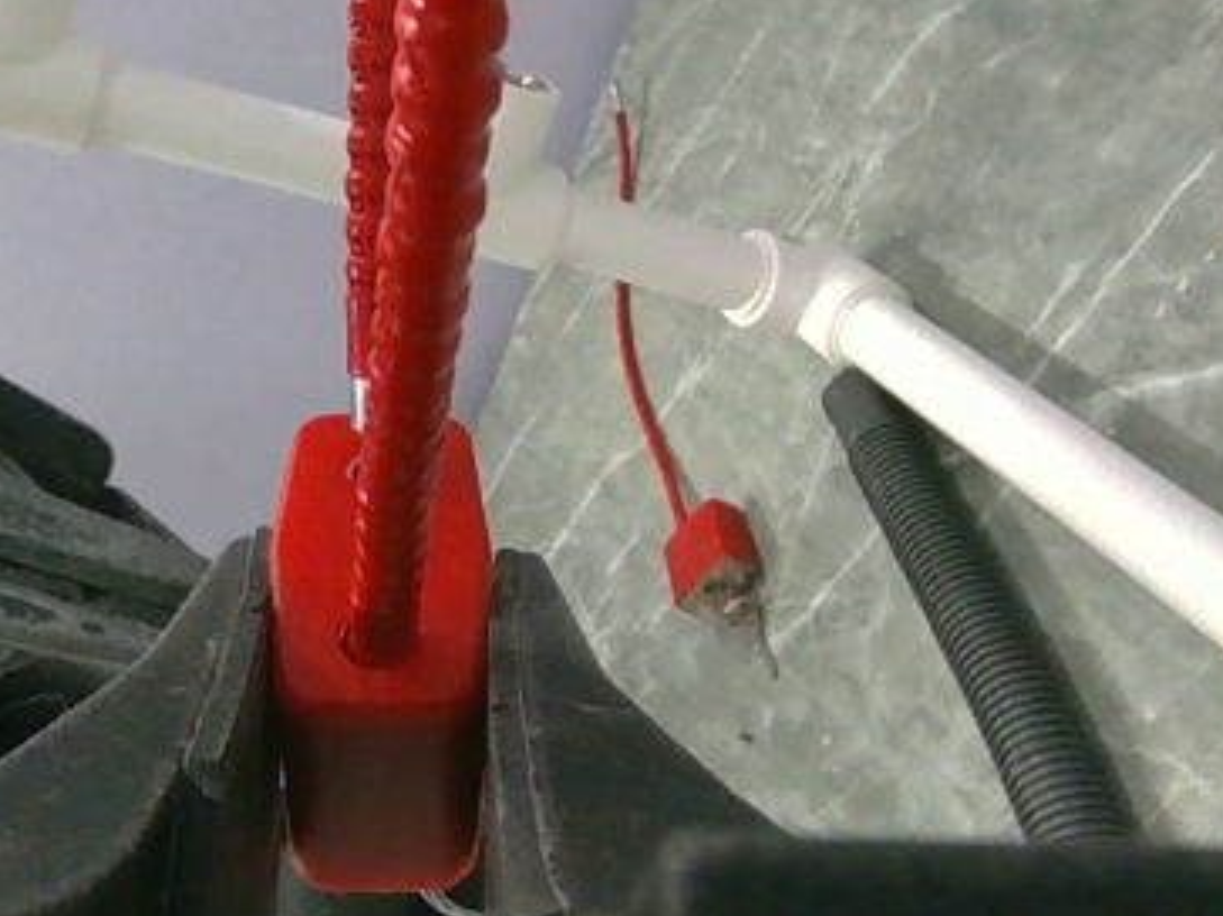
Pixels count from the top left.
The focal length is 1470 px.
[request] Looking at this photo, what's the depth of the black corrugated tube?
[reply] ~375 millimetres
